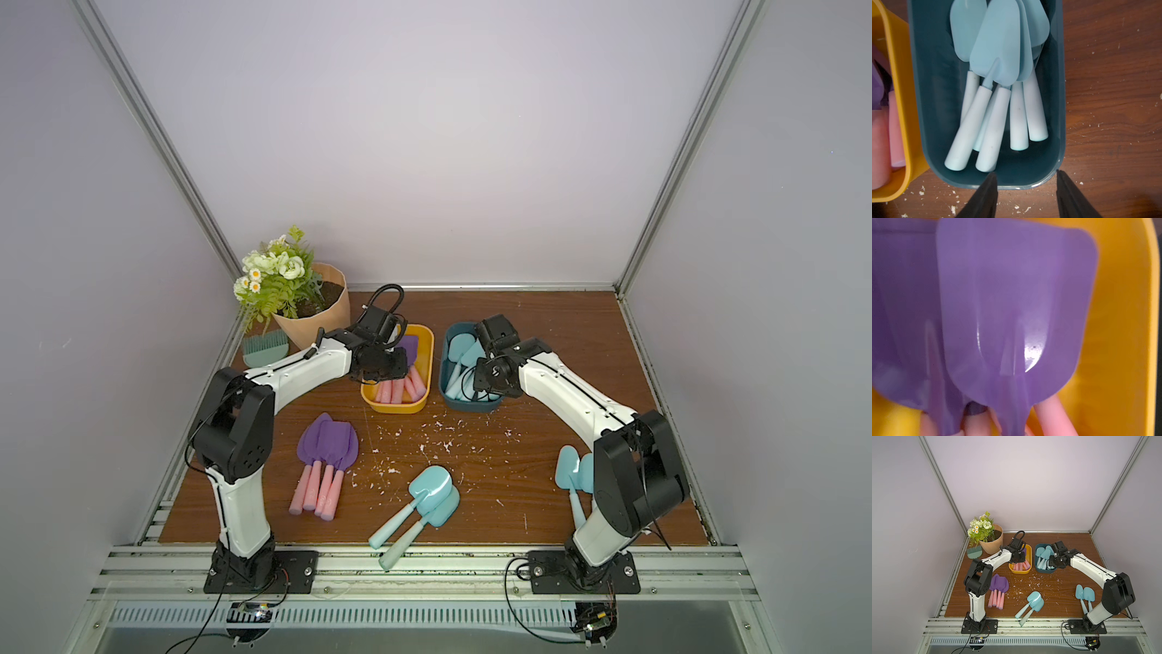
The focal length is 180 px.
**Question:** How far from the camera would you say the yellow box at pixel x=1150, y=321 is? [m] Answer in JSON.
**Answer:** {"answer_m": 0.099}

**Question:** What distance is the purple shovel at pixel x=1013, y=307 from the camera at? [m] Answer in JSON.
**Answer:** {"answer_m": 0.094}

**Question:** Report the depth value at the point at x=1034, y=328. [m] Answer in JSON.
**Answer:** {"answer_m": 0.096}

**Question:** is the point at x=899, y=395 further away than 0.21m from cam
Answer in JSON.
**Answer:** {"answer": false}

